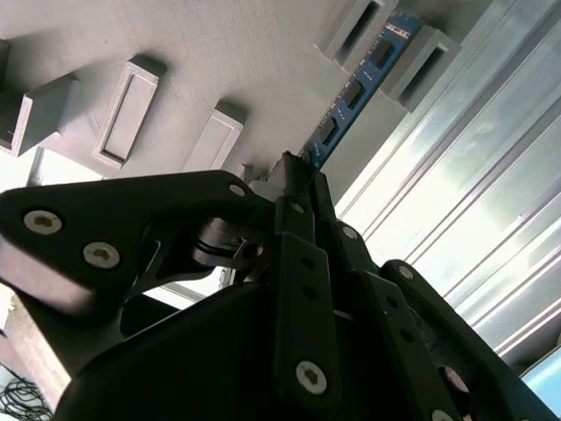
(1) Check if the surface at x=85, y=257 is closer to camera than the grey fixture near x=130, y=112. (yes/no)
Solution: yes
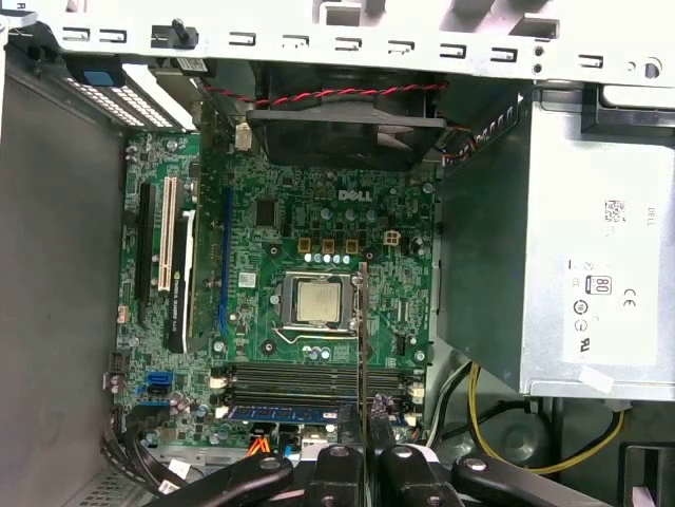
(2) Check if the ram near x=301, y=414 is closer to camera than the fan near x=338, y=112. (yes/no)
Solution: no
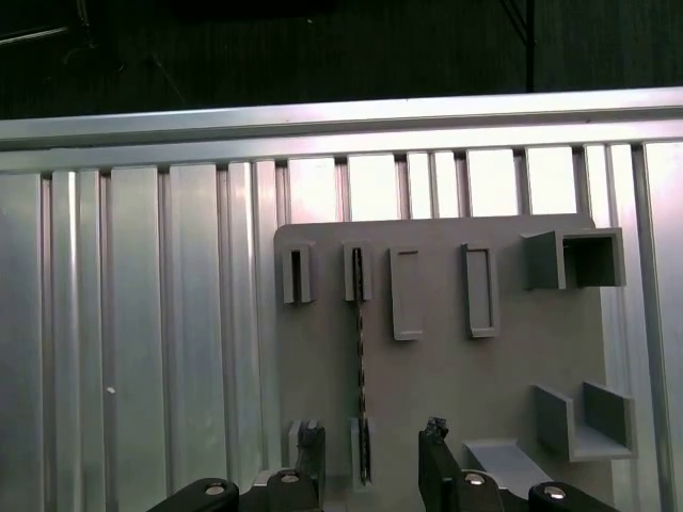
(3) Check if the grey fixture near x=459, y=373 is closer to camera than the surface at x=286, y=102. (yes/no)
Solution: yes
